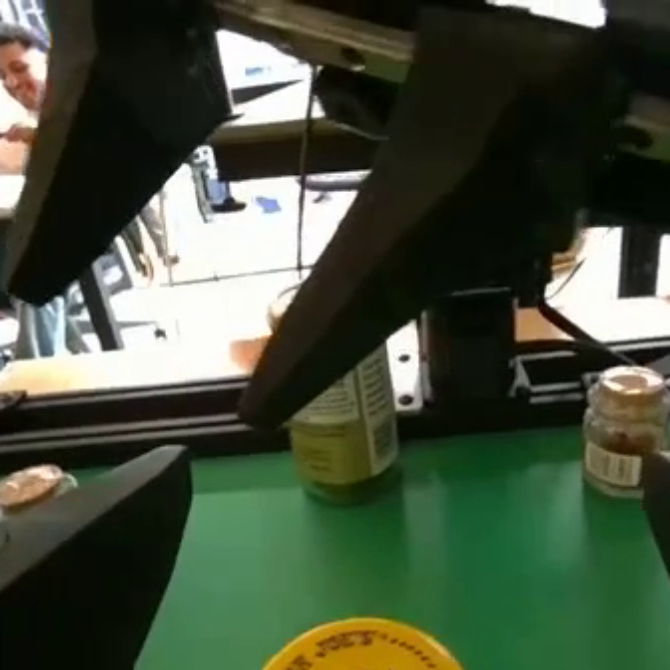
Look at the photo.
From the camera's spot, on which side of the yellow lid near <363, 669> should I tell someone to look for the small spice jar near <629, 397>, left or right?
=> Right.
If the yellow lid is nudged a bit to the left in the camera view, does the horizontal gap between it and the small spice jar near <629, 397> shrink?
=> No.
